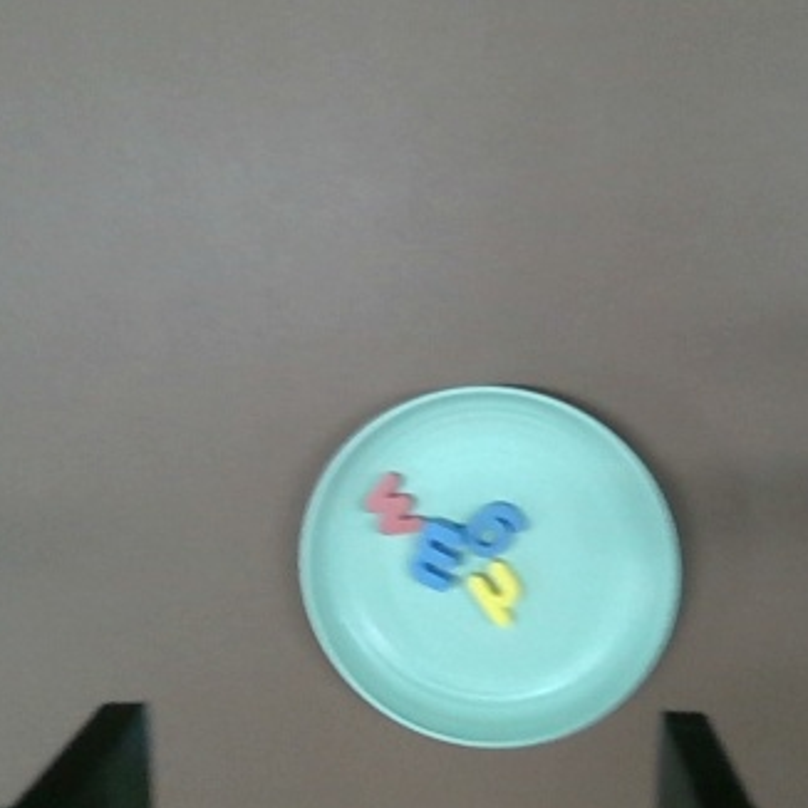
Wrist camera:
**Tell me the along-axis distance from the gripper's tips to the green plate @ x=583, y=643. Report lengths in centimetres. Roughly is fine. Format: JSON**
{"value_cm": 36}

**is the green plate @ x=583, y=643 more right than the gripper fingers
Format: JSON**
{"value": true}

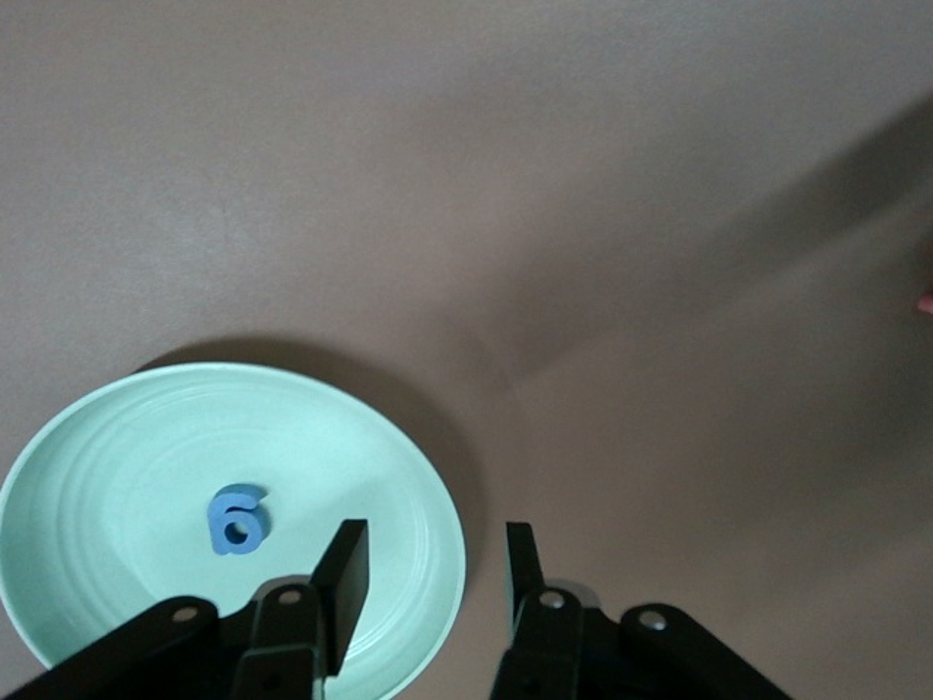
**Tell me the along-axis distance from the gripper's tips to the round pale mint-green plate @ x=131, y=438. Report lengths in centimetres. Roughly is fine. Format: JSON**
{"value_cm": 8}

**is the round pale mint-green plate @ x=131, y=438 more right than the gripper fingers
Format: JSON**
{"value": false}

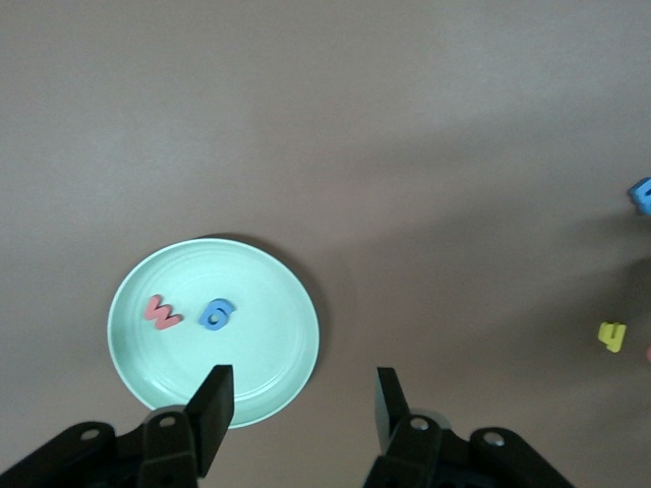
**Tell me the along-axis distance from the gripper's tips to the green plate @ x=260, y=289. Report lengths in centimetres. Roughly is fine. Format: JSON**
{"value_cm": 23}

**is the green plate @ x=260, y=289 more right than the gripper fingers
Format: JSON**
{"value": false}

